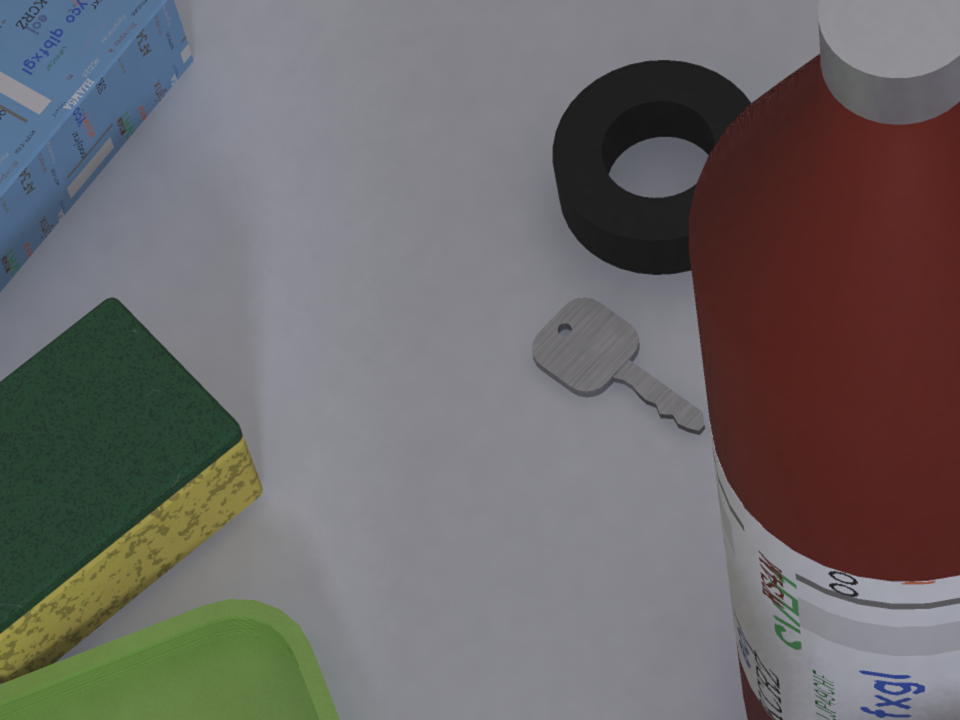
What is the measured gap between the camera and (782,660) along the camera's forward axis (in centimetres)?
84.2

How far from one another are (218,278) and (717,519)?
163 millimetres

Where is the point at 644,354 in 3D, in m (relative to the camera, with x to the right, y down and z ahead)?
(0.046, -0.002, 0.985)

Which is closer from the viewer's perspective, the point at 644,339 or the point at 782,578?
the point at 782,578

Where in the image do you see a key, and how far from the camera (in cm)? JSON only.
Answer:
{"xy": [605, 360], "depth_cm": 98.1}

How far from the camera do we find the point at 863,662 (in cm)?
81.5

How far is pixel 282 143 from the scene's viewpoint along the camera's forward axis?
103.2cm

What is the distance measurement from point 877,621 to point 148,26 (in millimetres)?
327

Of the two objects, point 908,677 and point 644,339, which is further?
point 644,339

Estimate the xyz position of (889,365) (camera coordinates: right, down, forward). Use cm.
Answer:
(8.1, 0.1, 69.9)

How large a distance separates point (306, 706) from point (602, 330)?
13.6 cm

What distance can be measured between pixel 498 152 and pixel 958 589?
28.6 centimetres

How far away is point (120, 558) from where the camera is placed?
0.944 m

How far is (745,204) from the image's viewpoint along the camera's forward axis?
0.707 metres

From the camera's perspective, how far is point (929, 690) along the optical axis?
2.705ft

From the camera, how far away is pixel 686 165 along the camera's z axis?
39.87 inches

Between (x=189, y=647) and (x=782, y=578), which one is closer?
(x=782, y=578)

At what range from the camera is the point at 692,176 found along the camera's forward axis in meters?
1.011
